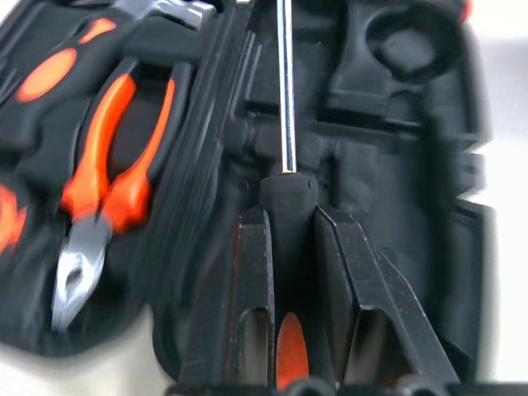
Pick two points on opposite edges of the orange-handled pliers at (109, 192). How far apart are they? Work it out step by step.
Actual size ≈ 3.9 cm
Edges: (72, 178), (147, 206)
Apparent size = sqrt((147 - 72)^2 + (206 - 178)^2) = 80 px
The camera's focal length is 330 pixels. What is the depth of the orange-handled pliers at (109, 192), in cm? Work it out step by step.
Distance = focal length * actual size / apparent size = 330 * 3.9 / 80 = 16.1 cm
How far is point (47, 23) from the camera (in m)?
0.20
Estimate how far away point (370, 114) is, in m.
0.18
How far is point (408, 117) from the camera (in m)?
0.18
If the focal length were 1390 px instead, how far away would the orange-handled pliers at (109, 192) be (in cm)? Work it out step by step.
Distance = focal length * actual size / apparent size = 1390 * 3.9 / 80 = 67.8 cm
